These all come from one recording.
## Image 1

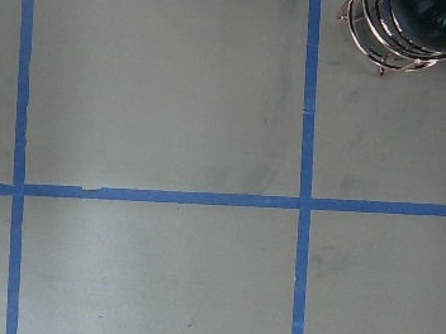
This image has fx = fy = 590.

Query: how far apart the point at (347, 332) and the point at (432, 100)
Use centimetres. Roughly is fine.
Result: approx. 21 cm
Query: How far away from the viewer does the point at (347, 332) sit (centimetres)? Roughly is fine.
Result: approx. 50 cm
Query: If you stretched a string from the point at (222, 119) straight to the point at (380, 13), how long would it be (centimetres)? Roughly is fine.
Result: approx. 16 cm
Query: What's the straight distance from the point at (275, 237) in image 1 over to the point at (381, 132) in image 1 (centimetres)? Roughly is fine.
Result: approx. 13 cm
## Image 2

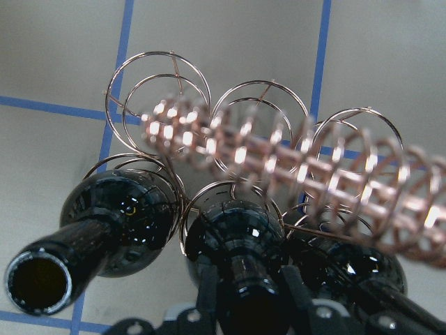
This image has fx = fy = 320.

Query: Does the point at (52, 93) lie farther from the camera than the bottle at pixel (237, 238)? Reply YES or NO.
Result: YES
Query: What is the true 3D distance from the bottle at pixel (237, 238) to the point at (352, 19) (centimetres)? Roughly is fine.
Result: approx. 33 cm
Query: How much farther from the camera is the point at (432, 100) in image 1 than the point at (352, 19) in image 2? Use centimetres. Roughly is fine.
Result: 9 cm
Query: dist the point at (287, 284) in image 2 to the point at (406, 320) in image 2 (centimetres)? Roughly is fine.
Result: approx. 6 cm
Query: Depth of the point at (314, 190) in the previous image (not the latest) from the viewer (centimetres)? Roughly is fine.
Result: approx. 49 cm
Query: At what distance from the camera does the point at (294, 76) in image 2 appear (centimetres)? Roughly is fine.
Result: approx. 39 cm
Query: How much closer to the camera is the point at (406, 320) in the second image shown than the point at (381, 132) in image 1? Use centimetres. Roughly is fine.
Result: 34 cm
